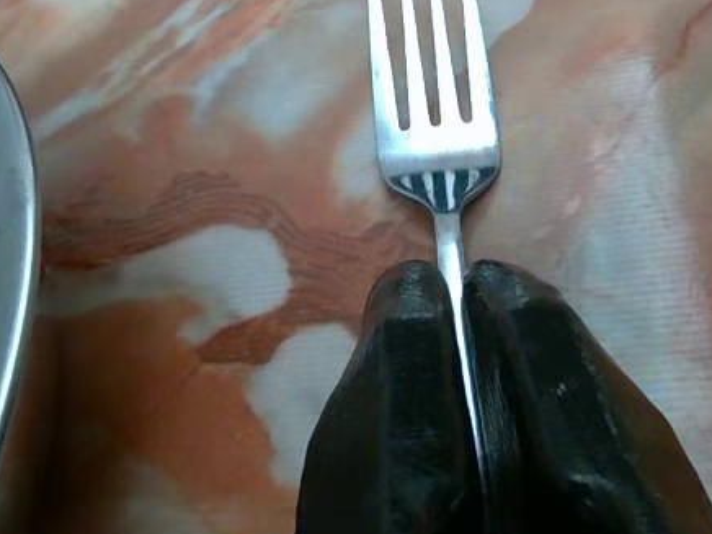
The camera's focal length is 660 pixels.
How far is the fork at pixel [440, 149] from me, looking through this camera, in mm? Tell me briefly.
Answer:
Close to 116 millimetres.
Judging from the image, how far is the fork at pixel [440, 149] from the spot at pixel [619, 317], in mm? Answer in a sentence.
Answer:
My estimate is 41 millimetres.
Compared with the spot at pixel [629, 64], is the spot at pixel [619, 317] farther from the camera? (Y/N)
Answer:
N
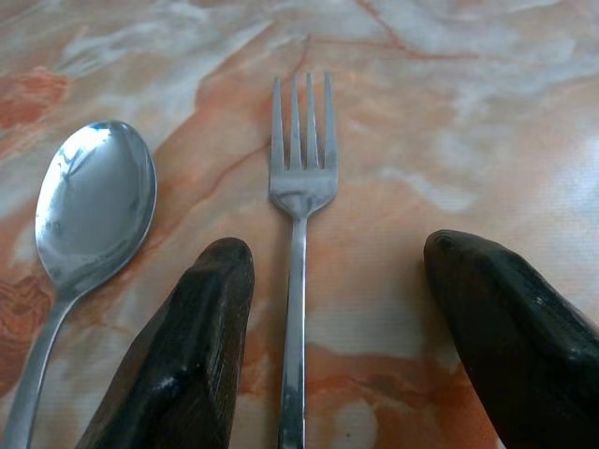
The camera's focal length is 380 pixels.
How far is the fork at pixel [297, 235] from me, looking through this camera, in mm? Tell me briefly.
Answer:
Close to 113 millimetres.
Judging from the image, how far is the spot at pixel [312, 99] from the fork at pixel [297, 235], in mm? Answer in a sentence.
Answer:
My estimate is 63 millimetres.
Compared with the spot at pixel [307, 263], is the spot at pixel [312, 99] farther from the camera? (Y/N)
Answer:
Y
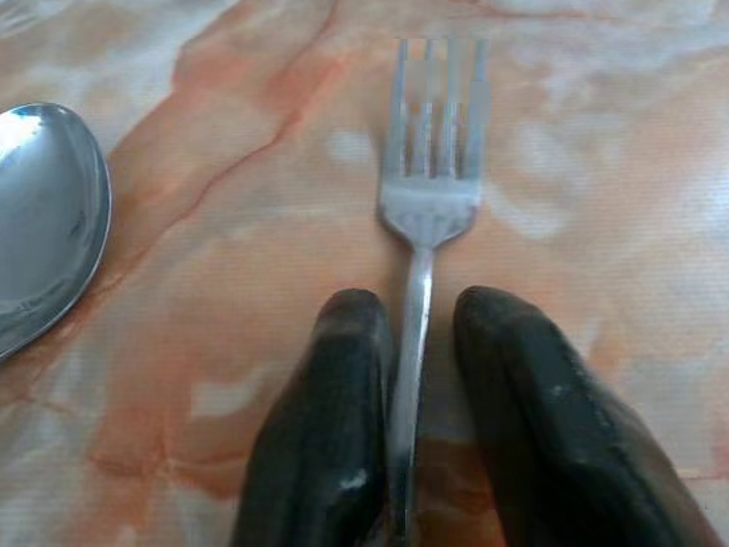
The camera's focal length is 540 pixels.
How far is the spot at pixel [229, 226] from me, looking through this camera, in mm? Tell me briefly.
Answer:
Close to 123 millimetres.
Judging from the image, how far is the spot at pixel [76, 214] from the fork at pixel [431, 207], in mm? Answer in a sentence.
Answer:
My estimate is 76 millimetres.
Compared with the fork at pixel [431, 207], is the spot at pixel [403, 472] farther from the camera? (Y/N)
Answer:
N
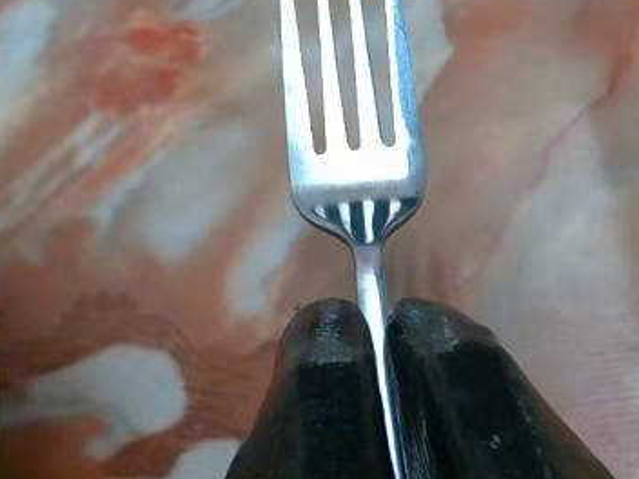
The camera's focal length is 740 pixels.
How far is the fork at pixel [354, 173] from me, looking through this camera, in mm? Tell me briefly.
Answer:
Close to 118 millimetres.
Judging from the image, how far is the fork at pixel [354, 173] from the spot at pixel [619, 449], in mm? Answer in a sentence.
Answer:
My estimate is 61 millimetres.
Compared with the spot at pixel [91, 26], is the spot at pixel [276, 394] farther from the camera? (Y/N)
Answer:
N
